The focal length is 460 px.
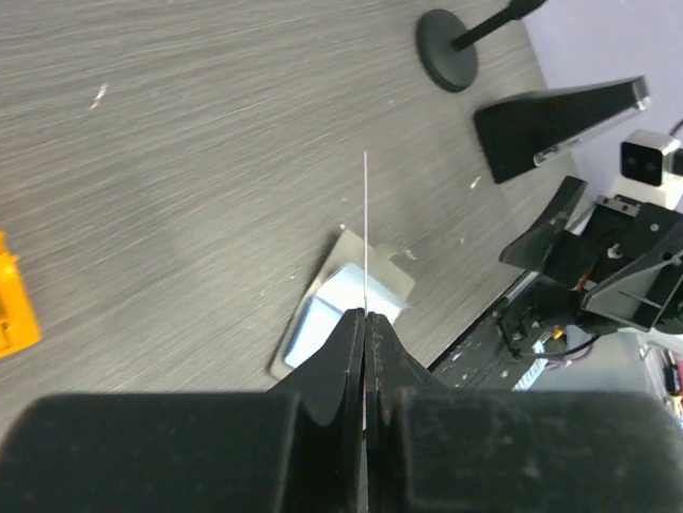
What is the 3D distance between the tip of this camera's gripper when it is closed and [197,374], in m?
0.276

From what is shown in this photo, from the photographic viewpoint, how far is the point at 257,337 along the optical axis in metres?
0.416

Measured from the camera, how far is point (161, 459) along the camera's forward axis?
31 mm

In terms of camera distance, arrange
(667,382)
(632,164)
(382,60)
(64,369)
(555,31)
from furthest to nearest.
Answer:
(667,382), (555,31), (382,60), (632,164), (64,369)

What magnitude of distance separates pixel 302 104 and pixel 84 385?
0.317 metres

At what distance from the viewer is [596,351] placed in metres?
0.750

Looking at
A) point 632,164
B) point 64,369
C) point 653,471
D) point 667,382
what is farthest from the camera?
point 667,382

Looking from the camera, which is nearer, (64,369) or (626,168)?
(64,369)

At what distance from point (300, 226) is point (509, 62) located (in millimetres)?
478

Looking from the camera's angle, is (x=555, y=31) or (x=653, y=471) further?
(x=555, y=31)

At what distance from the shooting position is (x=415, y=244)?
541 millimetres

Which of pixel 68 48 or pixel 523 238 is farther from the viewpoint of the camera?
pixel 523 238

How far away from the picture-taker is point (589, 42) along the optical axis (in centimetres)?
71.8

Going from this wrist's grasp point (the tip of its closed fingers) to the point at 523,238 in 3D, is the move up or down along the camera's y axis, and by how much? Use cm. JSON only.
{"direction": "up", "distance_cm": 3.5}

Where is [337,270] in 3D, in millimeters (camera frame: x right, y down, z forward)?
(-3, 14, 452)

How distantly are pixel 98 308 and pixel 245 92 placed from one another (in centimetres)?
23.0

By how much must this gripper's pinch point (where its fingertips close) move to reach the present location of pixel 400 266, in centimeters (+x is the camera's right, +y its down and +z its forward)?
(6.2, -0.7, 37.3)

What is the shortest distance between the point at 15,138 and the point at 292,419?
38.4cm

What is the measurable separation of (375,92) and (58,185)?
1.110 ft

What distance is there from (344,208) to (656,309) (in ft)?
0.988

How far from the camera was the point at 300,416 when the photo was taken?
39mm

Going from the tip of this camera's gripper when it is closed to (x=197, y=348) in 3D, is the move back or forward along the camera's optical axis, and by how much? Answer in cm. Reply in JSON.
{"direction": "forward", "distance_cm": 23.7}

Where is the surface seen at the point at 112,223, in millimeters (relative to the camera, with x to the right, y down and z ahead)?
(-174, -25, 362)

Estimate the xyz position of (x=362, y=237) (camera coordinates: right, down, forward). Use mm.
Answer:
(23, -20, 497)

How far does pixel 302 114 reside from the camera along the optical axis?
473mm

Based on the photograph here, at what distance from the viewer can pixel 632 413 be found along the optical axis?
31 mm

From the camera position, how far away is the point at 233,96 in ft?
1.416
